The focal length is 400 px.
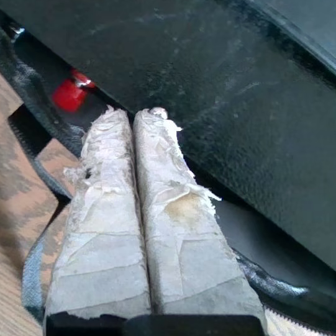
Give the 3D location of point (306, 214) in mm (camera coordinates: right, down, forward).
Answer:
(62, 21, 202)

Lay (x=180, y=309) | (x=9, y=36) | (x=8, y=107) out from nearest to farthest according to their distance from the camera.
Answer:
(x=180, y=309)
(x=9, y=36)
(x=8, y=107)

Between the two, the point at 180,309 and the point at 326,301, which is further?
the point at 326,301

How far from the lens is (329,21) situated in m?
0.173

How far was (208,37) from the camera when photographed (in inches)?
7.27

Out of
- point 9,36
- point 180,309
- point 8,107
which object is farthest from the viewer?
point 8,107

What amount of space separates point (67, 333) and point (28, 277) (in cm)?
29.5

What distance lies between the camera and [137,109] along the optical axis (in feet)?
0.623

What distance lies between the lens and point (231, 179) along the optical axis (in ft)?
0.650

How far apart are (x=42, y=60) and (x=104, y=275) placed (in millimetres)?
140

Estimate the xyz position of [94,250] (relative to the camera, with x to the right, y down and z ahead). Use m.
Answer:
(-0.015, 0.017, 0.080)

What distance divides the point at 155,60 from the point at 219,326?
5.53 inches

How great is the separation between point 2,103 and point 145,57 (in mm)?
197

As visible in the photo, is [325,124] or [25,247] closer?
[325,124]

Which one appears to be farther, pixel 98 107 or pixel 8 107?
pixel 8 107

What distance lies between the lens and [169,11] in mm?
182

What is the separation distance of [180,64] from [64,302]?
13.8cm

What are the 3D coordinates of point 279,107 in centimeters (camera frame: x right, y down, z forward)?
(4.9, -2.8, 19.2)

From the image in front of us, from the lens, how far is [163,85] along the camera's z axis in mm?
188

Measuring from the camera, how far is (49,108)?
0.595 ft

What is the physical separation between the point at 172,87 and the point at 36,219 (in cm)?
21.6

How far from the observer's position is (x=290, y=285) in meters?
0.196

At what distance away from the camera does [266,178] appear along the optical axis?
19.8 centimetres
